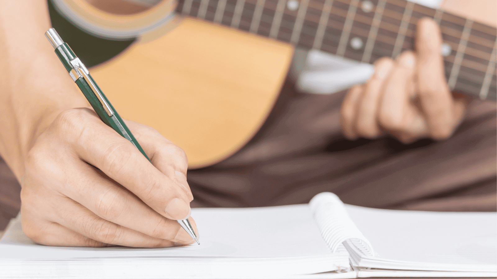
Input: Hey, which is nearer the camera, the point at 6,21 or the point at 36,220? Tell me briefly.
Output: The point at 36,220, by the look of it.
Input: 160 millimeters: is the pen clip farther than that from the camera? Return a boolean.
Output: true
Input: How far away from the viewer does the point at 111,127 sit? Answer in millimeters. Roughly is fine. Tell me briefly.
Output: The camera is 211 millimeters from the point at 111,127.
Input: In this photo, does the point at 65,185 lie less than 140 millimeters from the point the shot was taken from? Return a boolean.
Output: false
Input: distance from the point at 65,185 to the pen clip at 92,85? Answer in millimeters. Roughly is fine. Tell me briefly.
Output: About 54 millimeters.
